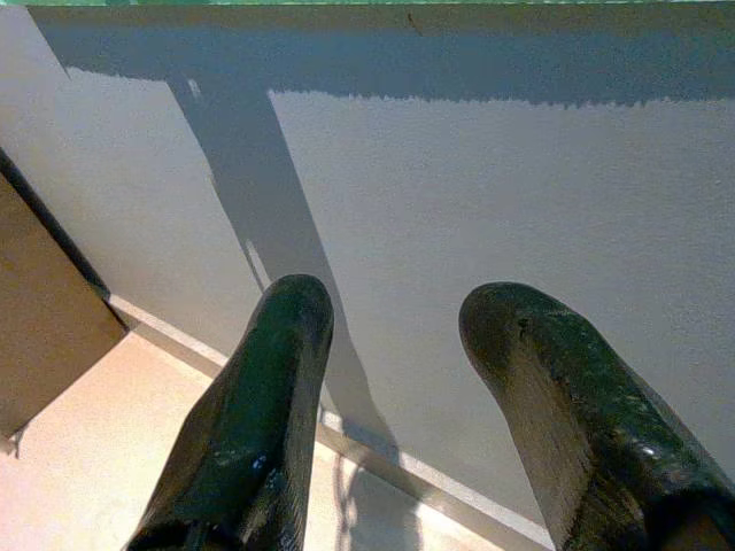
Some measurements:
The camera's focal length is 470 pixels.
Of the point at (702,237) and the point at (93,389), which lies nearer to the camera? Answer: the point at (702,237)
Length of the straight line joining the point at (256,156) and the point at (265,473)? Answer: 12.0 in
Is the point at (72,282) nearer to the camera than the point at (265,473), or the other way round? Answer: the point at (265,473)
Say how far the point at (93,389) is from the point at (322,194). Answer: 31.6 in
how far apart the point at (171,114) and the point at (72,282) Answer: 26.3 in
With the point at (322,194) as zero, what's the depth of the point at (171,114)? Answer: 1.9 in
